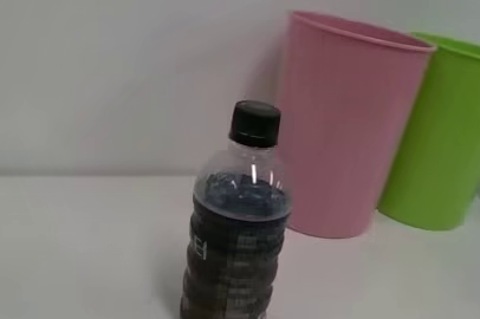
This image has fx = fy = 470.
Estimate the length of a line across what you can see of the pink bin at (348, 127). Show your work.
Physical span ≈ 26.9 cm
Opposite edges: (310, 236), (364, 24)
Apparent span = √((364 - 310)² + (236 - 24)²) = 219 px
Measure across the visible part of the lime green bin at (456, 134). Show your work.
Physical span ≈ 26.3 cm
Opposite edges: (435, 230), (475, 45)
Apparent span = √((475 - 435)² + (230 - 45)²) = 189 px
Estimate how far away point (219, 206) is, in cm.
29.8
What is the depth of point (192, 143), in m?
0.589
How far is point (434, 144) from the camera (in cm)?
56.0
